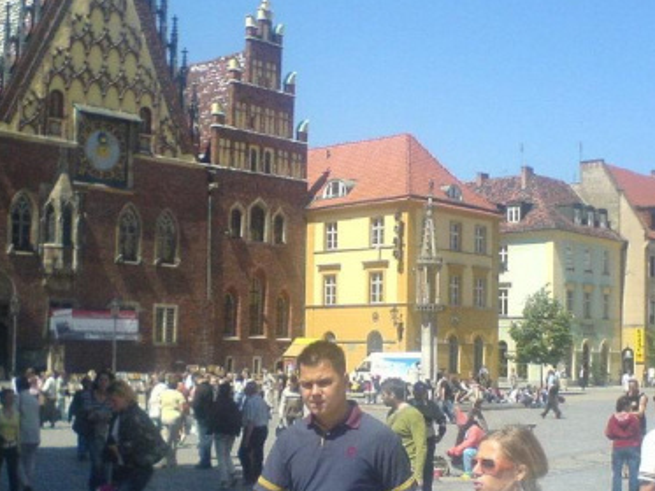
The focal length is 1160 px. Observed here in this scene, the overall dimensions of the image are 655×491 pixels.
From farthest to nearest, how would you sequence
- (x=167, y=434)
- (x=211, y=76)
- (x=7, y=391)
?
(x=211, y=76) → (x=167, y=434) → (x=7, y=391)

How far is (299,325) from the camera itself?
53922 mm

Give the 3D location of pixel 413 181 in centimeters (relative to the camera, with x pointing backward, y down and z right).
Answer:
(-5718, -314, 422)

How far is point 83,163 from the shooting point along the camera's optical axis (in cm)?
4582

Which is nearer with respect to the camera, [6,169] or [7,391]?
[7,391]

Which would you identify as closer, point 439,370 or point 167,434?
point 167,434

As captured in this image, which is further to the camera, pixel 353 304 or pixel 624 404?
pixel 353 304

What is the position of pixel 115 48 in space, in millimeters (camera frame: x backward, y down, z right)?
(-47587, -8015, -8632)

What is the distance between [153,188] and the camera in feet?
159

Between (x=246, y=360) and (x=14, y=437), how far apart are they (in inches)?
1493

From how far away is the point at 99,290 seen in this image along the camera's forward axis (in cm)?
4621

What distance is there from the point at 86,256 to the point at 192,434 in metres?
18.8

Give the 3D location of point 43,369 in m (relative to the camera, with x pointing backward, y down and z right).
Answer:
(-42.99, 4.60, -10.56)

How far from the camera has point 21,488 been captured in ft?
46.8

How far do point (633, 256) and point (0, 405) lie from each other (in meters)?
63.7

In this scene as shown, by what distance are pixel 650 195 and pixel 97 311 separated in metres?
44.5

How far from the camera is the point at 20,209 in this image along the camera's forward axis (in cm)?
4399

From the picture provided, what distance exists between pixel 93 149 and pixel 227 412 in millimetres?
31037

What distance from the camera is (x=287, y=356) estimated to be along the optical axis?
5165 cm

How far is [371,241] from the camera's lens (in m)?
57.1

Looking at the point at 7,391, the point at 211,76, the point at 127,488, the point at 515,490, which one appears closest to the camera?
the point at 515,490

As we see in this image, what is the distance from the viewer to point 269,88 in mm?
52147

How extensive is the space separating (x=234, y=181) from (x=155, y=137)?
4.30 metres
